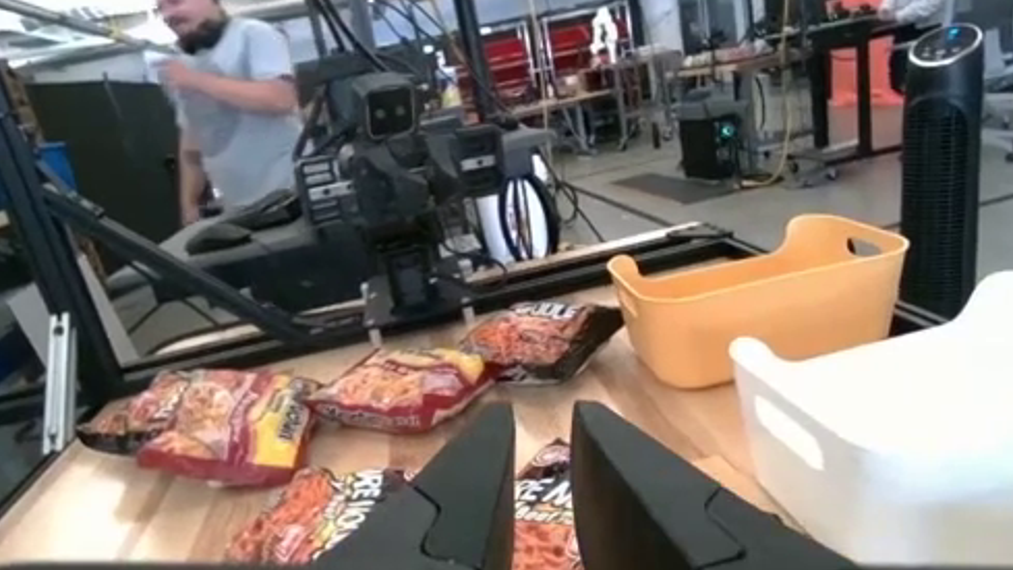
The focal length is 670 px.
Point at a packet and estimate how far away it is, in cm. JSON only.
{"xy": [539, 340], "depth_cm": 55.9}
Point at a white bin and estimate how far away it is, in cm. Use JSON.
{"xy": [871, 438], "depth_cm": 27.3}
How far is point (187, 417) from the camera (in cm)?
53.2
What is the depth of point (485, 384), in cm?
57.5
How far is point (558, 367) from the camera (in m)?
0.541
